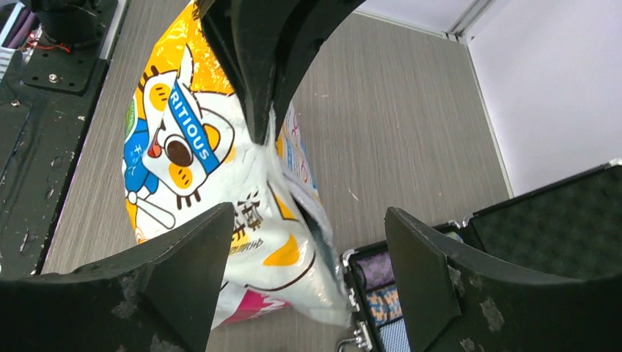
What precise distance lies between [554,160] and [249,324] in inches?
22.69

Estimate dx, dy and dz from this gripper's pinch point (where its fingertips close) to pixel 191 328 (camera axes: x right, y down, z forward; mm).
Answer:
(-36, 32, -47)

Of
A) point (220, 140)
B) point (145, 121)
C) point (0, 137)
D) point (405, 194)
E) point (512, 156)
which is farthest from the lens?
point (512, 156)

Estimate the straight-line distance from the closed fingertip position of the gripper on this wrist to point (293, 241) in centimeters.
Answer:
3.6

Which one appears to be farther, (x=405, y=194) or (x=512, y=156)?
(x=512, y=156)

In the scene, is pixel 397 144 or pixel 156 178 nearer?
pixel 156 178

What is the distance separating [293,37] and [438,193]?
47.8cm

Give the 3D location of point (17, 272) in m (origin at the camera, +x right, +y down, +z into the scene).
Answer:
(-0.309, 0.100, 0.329)

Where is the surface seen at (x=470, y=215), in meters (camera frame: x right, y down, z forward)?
(0.243, 0.060, 0.487)

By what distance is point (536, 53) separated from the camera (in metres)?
0.615

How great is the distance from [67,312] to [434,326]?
0.288 feet

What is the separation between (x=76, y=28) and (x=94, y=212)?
0.252 meters

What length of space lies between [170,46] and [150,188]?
11.5 centimetres

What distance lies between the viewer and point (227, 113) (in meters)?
0.219

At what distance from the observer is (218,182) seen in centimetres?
23.1

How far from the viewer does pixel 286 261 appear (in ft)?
0.580

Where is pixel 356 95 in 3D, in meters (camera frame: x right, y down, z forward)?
(0.080, -0.150, 0.587)

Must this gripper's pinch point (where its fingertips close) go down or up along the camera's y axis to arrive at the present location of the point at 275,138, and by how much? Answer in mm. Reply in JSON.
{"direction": "up", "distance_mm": 40}

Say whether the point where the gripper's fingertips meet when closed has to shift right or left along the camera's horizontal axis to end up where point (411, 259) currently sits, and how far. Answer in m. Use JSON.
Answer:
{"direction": "right", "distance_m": 0.037}

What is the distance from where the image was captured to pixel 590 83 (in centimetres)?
52.0

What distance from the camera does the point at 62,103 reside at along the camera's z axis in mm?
414

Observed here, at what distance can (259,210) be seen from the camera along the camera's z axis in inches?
7.71

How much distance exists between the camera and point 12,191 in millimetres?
356

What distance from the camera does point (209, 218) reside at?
124mm

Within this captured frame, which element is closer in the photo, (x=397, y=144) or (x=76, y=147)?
(x=76, y=147)

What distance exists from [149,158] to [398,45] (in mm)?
602

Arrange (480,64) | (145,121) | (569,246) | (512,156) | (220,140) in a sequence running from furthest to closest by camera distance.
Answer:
(480,64)
(512,156)
(569,246)
(145,121)
(220,140)
